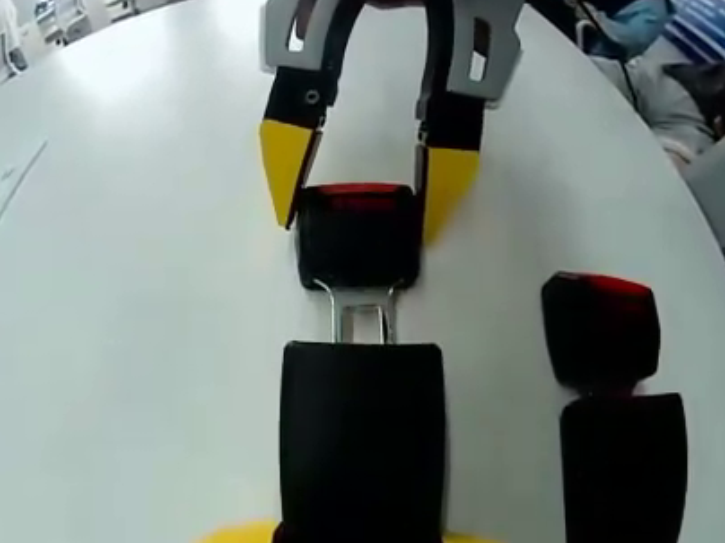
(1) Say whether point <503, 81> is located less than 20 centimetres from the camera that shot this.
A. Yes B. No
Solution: A.
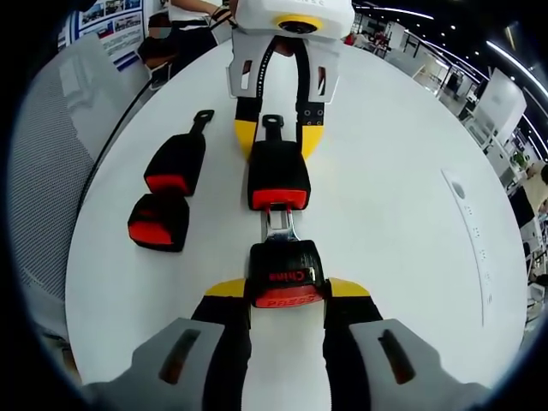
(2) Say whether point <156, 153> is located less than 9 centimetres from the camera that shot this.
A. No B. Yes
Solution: A.
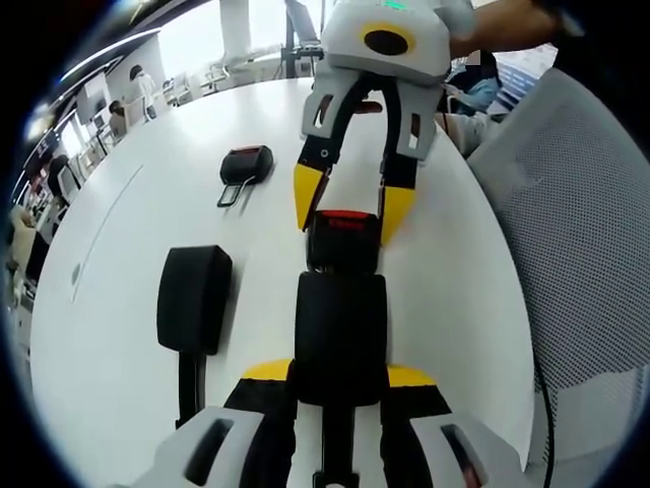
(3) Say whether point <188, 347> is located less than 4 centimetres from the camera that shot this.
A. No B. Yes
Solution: A.
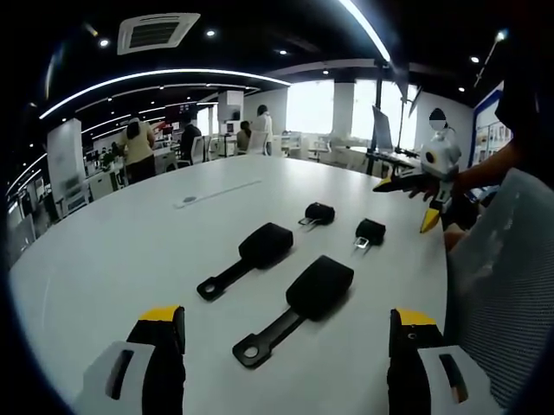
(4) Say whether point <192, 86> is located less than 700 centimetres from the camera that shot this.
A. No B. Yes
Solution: B.
